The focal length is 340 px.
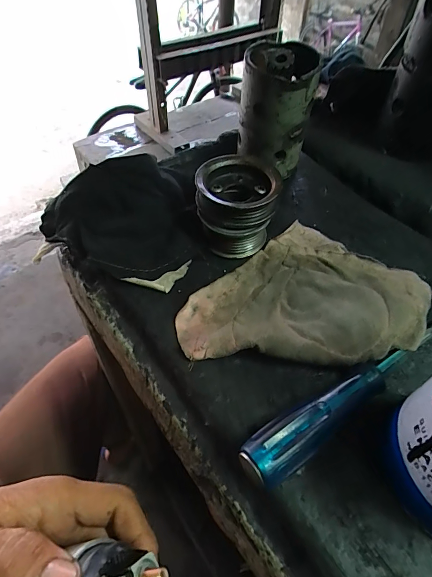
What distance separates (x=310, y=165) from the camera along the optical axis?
0.38 m

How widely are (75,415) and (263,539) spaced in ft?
1.24

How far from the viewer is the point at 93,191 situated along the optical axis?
1.019 ft

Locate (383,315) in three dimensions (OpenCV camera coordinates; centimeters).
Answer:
(11.8, 1.9, 24.3)

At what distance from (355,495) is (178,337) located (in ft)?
0.48

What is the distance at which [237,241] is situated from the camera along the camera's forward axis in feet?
0.99

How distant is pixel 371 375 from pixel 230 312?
10.7cm

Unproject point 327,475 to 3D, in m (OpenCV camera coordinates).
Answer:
(0.064, 0.107, 0.198)

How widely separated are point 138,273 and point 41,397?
326 mm

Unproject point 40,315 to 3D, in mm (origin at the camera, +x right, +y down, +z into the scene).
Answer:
(-628, 96, 1231)

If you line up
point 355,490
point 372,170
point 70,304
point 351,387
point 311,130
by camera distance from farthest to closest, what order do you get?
1. point 70,304
2. point 311,130
3. point 372,170
4. point 351,387
5. point 355,490

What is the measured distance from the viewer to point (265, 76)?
28.8 centimetres

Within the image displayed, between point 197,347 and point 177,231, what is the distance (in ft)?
0.38

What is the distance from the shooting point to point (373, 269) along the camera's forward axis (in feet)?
0.97

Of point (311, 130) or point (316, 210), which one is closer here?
point (316, 210)

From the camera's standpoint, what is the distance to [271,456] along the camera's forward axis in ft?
0.61

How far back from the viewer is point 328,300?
0.26 m

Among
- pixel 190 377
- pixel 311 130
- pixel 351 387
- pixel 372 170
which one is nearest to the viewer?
pixel 351 387

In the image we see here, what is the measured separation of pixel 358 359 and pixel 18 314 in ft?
4.25

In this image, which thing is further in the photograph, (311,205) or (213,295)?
(311,205)

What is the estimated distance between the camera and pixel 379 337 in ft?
0.76

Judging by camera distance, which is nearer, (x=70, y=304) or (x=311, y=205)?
(x=311, y=205)

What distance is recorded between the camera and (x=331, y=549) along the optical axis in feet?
0.58
